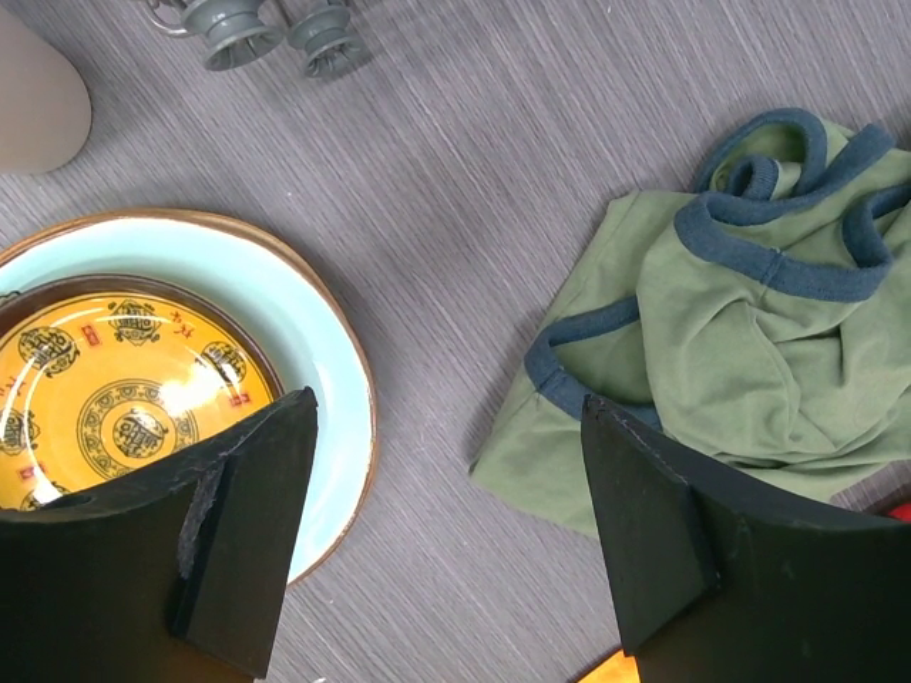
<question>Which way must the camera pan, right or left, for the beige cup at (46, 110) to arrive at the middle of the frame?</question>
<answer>left</answer>
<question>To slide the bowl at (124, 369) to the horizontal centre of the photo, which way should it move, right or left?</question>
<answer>right</answer>
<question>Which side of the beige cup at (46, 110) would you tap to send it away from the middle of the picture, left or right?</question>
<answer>right</answer>
